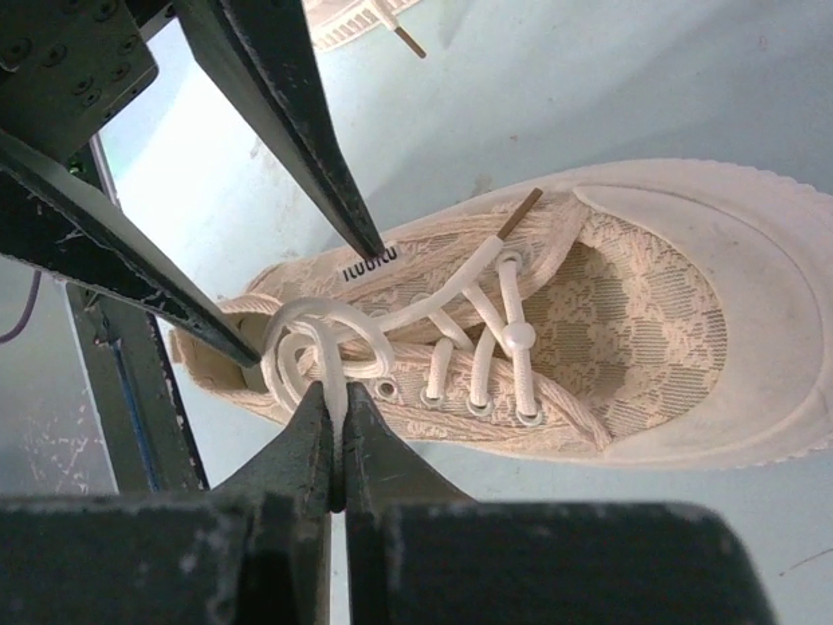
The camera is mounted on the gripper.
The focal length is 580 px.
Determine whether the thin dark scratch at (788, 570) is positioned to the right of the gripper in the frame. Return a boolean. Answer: True
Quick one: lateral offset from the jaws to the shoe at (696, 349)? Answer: 9.3 cm right to line up with the shoe at (696, 349).
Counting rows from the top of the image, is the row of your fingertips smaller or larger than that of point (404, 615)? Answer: The row number is smaller for the fingertips.
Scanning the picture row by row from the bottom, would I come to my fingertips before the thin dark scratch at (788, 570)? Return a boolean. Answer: False.
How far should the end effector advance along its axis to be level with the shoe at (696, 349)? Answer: Approximately 0.8 cm.
